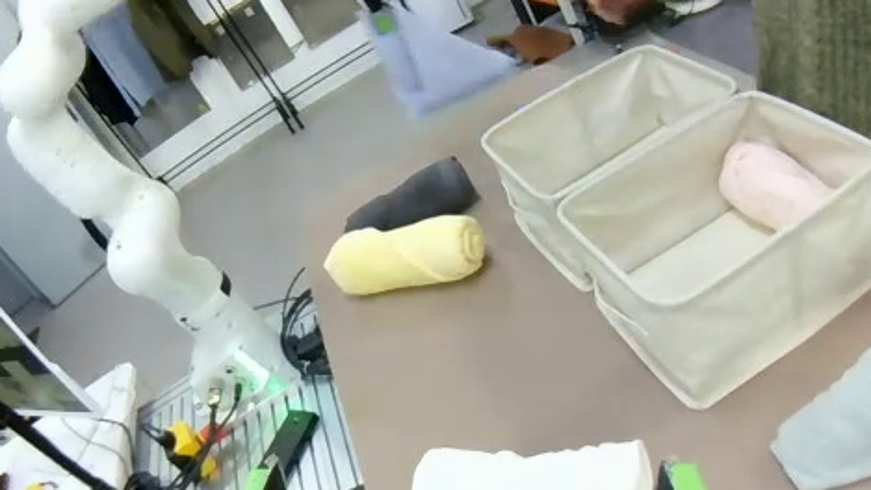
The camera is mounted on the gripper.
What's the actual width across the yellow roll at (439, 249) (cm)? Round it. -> 8 centimetres
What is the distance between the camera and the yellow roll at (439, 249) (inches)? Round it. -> 34 inches
